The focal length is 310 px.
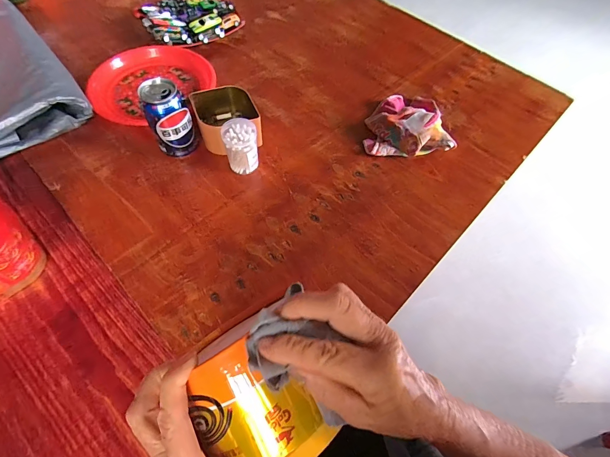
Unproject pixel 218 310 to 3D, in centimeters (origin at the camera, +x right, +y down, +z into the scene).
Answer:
(-11.5, 10.9, 41.1)

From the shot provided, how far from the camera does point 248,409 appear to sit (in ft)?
0.793

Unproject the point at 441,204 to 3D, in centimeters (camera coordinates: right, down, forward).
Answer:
(22.9, -3.9, 51.7)

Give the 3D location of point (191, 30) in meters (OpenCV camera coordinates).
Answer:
(-0.240, -0.417, 0.653)

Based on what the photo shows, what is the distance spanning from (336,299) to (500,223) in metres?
1.019

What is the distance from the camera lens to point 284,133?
569mm

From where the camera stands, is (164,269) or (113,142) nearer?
(164,269)

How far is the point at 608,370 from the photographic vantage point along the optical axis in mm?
1039

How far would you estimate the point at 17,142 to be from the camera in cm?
50.1

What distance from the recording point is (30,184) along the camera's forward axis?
19.24 inches

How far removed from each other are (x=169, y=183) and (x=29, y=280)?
22.3cm

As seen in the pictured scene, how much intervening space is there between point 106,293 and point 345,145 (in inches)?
17.42

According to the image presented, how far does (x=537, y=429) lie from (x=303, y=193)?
3.231ft

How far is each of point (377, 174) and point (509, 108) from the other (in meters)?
0.387

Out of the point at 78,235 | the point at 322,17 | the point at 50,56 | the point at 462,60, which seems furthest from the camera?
the point at 322,17

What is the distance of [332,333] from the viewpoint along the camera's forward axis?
0.209m

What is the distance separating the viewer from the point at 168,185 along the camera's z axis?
0.499m

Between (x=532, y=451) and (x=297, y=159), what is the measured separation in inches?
18.51

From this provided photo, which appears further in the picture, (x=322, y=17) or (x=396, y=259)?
(x=322, y=17)

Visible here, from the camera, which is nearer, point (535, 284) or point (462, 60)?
point (462, 60)

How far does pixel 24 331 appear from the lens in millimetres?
384

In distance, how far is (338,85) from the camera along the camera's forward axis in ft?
2.110

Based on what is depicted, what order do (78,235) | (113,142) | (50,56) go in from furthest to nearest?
(50,56), (113,142), (78,235)
